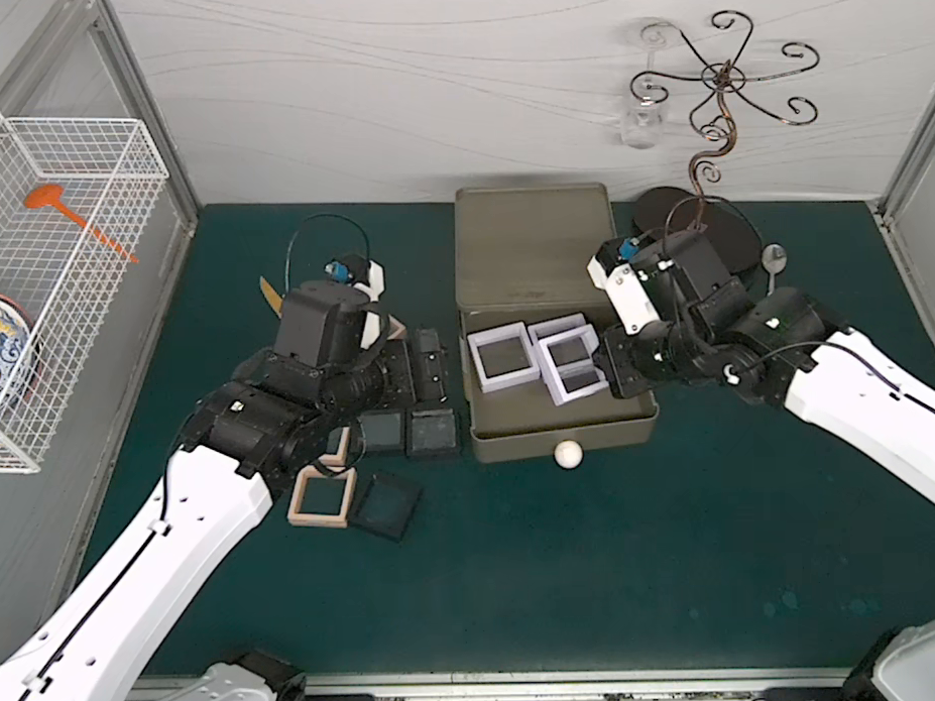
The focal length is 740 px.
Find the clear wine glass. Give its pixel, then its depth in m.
(651, 37), 0.974 m
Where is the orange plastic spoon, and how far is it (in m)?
(46, 196), 0.800 m
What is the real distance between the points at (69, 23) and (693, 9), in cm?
79.4
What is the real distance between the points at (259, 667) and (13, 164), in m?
0.57
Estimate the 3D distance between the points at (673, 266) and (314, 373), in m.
0.29
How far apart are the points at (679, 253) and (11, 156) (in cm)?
70.0
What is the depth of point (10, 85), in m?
0.81
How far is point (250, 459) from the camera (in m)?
0.50
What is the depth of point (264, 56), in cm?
103.4
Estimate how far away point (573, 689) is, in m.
0.79
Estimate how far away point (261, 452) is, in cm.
50.8
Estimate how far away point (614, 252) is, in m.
0.71
